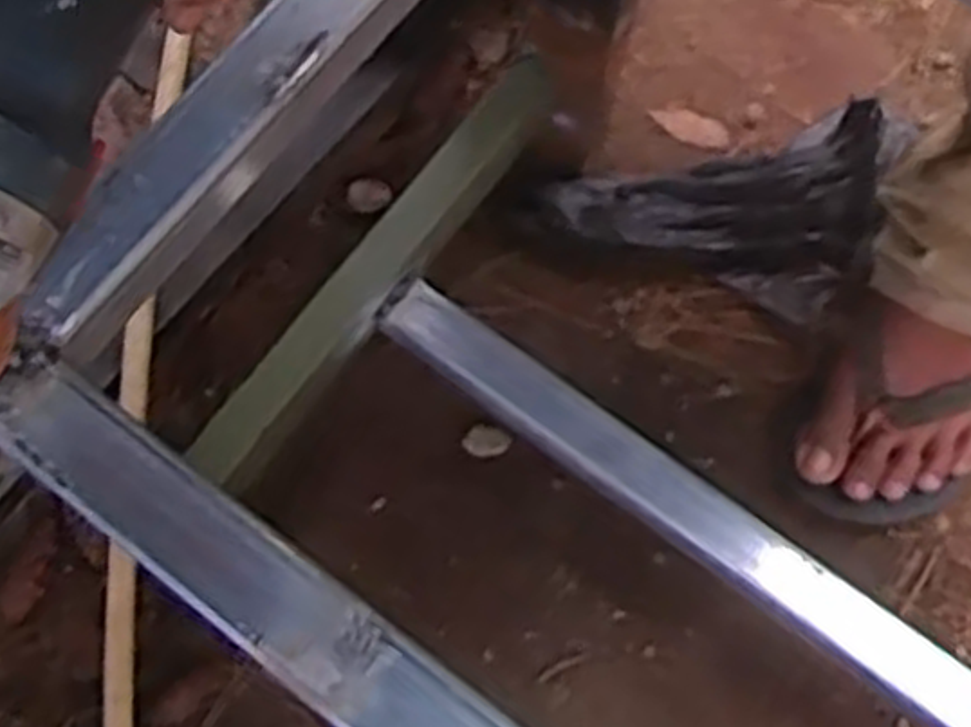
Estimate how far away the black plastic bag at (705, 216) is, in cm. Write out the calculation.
Edges: (556, 228), (914, 127)
Real span: about 25.2 cm
Span in pixels = sqrt((914 - 556)^2 + (228 - 127)^2) = 372 px
Focal length: about 1270 px
Distance from the camera = focal length * real span / span in pixels = 1270 * 25.2 / 372 = 86.0 cm
